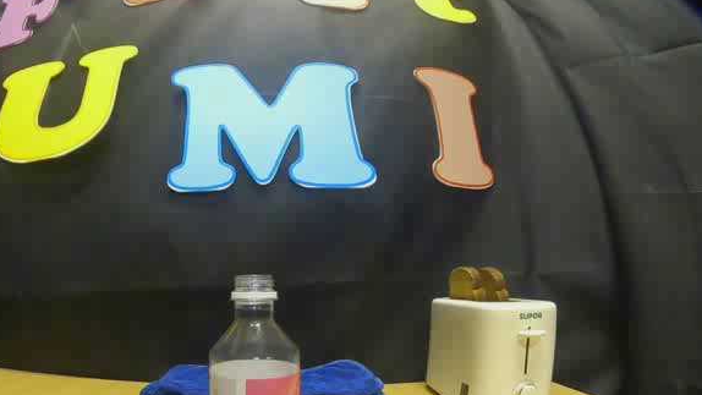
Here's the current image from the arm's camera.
Question: camera to the white toaster at column 492, row 355 distance pls
Round it. Say it as you would aloud.
Answer: Forty centimetres

Question: The spot at column 462, row 54 to the white toaster at column 492, row 355, how far? Round it. Say it as you would aloud.
Answer: Seventy-six centimetres

Question: In this picture, how far from the camera is the spot at column 70, row 306? Round it. Say it as you would aloud.
Answer: Fifty centimetres

